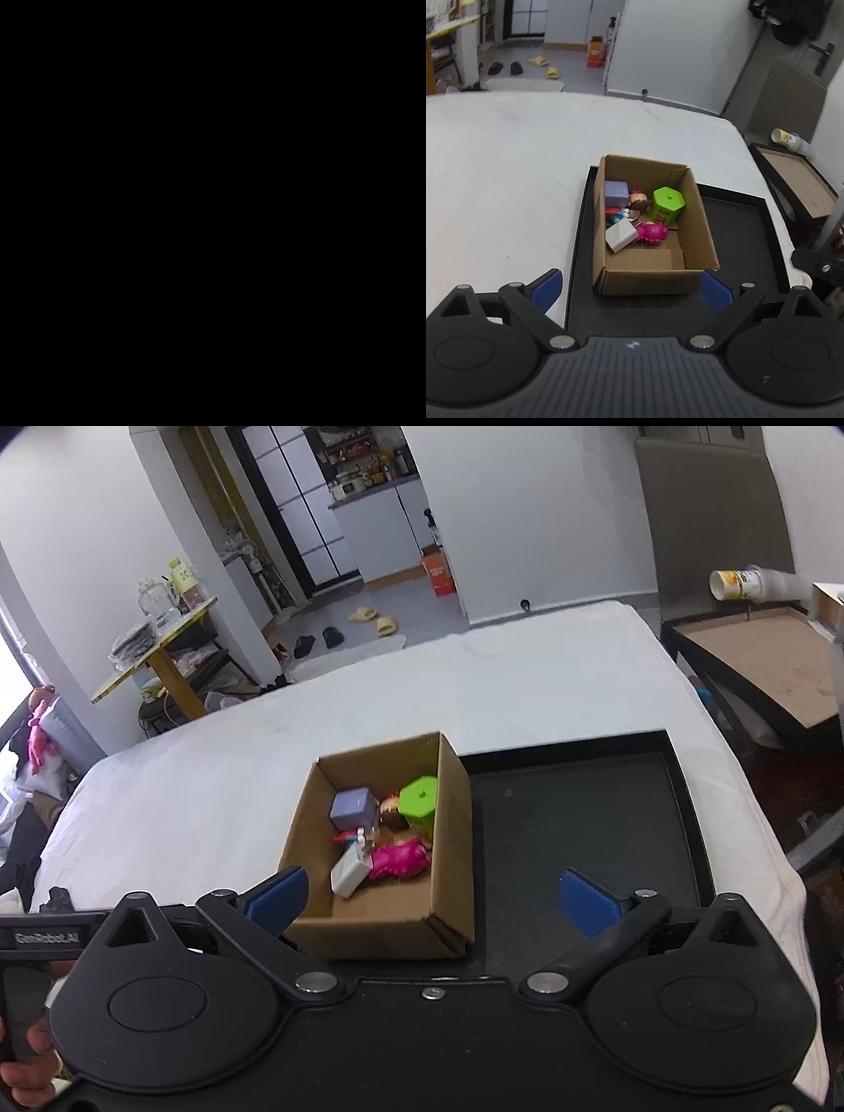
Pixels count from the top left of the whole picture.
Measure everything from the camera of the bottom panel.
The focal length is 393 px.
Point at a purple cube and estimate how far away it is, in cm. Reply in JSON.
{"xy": [351, 807], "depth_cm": 41.5}
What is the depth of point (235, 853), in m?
0.50
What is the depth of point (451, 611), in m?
1.92
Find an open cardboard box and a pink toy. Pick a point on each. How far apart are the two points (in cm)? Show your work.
Open cardboard box: at (454, 885), depth ≈ 30.0 cm
Pink toy: at (398, 859), depth ≈ 36.8 cm
Gap across the image ≈ 5.0 cm
Depth gap = 36.8 - 30.0 = 6.8 cm
Straight-line distance = √(gap across the image² + depth gap²) = √(5.0² + 6.8²) = 8.4 cm
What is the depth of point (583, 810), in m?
0.37
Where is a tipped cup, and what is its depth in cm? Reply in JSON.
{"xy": [739, 582], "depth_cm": 51.5}
